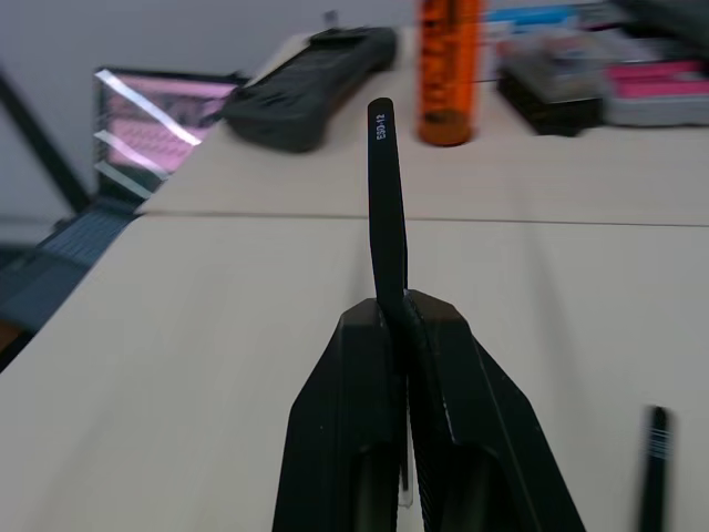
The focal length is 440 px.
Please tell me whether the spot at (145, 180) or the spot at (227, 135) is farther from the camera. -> The spot at (145, 180)
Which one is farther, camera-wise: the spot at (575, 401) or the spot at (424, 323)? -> The spot at (575, 401)
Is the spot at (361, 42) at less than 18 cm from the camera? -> No
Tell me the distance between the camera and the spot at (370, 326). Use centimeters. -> Approx. 7.4 cm
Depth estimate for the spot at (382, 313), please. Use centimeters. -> Approx. 8.2 cm
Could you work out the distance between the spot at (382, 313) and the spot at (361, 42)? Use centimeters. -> Approx. 40.3 cm
